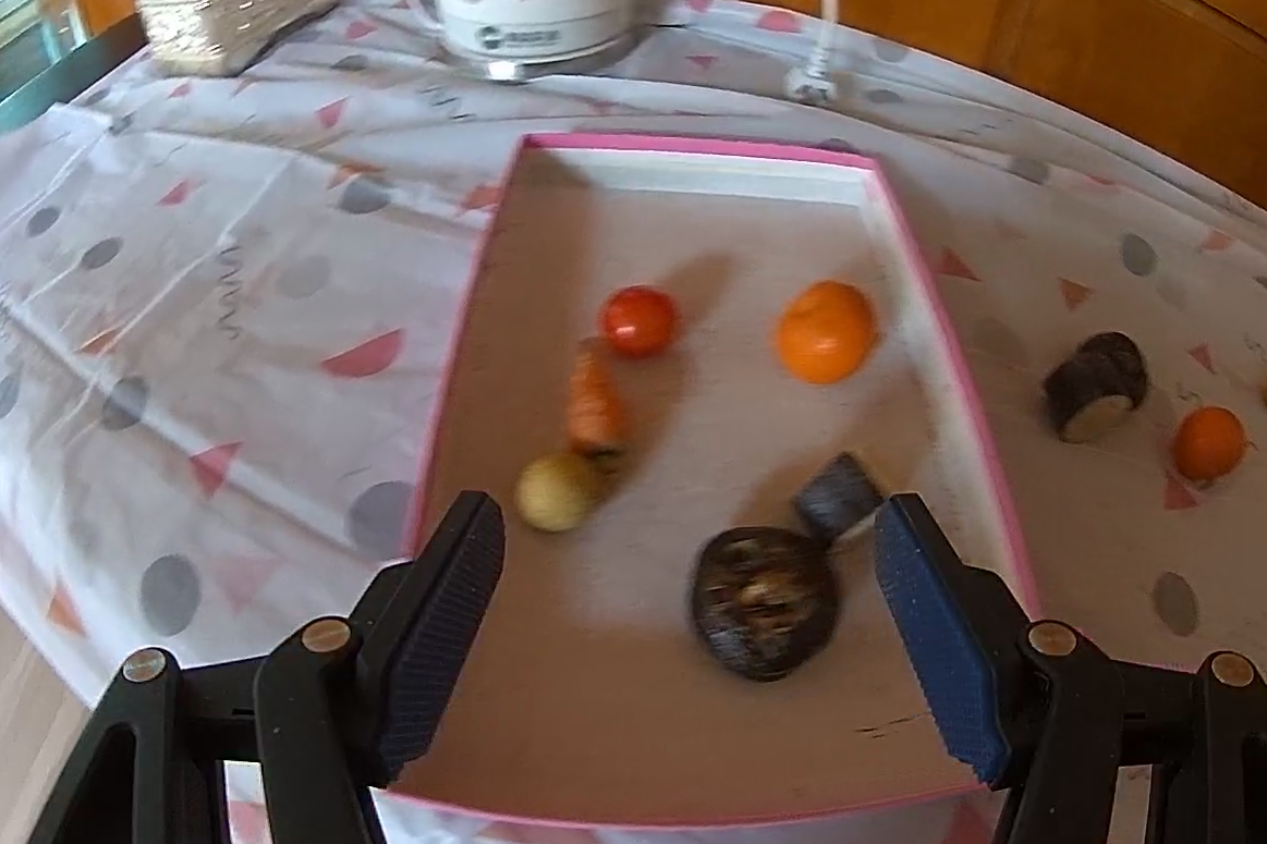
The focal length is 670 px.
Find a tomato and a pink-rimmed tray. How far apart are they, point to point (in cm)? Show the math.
Tomato: pixel (640, 318), depth ≈ 25.2 cm
Pink-rimmed tray: pixel (592, 711), depth ≈ 17.0 cm
Difference across the image ≈ 11.5 cm
Depth difference = 25.2 - 17.0 = 8.2 cm
Distance = √(difference across the image² + depth difference²) = √(11.5² + 8.2²) = 14.1 cm
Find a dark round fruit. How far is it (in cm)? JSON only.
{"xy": [760, 584], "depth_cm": 17.7}
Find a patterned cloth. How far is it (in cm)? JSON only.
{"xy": [168, 323], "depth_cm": 25.1}
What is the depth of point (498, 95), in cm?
39.5
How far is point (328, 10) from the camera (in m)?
0.51
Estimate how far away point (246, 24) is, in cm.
42.6
